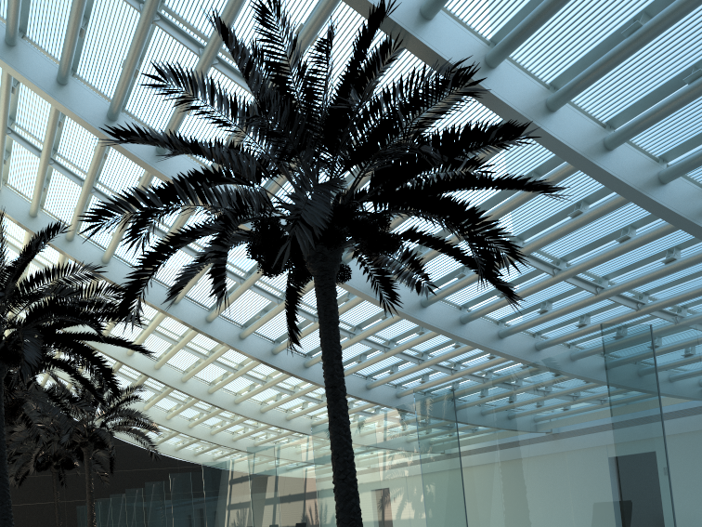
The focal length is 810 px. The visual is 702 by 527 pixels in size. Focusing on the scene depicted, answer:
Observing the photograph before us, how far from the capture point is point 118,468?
1433 inches

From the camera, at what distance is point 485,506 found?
8244 millimetres

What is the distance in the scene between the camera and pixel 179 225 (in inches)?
666

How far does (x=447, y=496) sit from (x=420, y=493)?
37.7 inches

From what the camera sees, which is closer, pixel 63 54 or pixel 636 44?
pixel 636 44

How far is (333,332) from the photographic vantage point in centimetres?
911

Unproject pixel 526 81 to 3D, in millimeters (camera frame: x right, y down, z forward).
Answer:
(2140, -2147, 10736)

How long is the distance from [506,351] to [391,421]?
24.4 ft

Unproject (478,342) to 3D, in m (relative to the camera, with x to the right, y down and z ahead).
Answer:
(2.62, 1.61, 16.80)

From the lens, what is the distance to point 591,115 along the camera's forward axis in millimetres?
11170

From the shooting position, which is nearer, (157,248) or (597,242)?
(157,248)

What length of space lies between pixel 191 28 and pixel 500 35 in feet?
15.0

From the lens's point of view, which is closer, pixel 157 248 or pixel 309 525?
pixel 157 248

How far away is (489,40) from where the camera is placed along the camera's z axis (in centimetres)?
1074

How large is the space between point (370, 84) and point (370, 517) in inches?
218

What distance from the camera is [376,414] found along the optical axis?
10.5 m

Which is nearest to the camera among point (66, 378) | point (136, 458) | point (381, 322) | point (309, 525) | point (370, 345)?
point (309, 525)

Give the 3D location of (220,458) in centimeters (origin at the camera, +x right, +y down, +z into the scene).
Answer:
(-633, 928, 3816)

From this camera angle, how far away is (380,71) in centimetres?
1011

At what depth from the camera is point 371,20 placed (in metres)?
9.21

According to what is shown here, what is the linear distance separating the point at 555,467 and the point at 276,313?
39.9 ft

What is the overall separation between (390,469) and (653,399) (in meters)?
4.44

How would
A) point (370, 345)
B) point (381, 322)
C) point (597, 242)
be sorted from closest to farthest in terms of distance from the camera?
point (597, 242)
point (381, 322)
point (370, 345)
